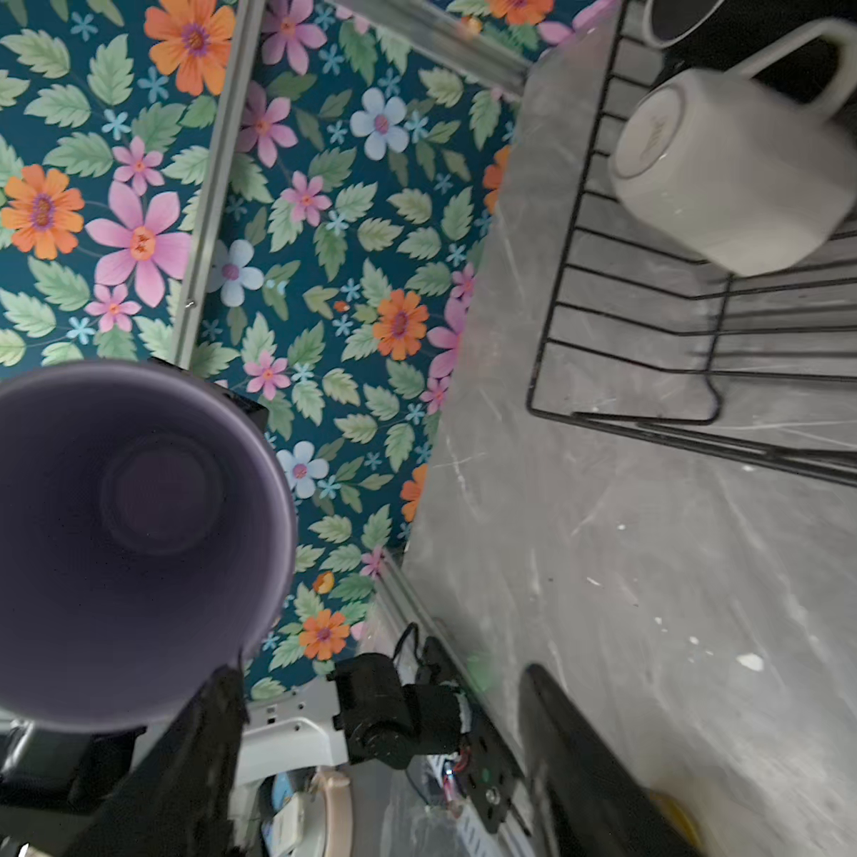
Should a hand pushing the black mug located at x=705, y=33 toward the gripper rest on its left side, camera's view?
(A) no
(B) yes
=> A
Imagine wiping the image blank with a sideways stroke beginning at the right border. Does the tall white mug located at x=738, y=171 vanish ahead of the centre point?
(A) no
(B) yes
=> B
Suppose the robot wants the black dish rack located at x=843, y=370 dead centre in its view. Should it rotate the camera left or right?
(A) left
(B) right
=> B
